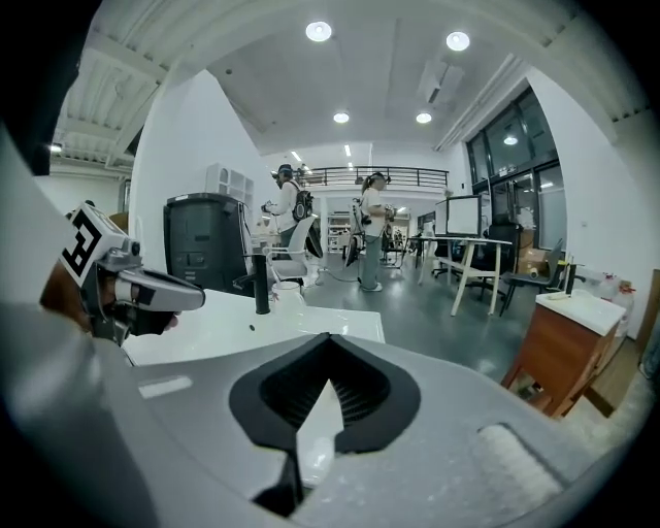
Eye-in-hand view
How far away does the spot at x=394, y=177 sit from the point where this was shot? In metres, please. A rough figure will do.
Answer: 5.40 m
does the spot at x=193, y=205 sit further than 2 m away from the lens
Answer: no
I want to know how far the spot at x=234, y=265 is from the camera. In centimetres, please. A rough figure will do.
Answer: 115 cm
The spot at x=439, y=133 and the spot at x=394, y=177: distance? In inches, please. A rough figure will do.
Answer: 102 in
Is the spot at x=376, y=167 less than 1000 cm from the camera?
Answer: yes
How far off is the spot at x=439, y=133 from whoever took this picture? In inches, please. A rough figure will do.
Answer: 164 in
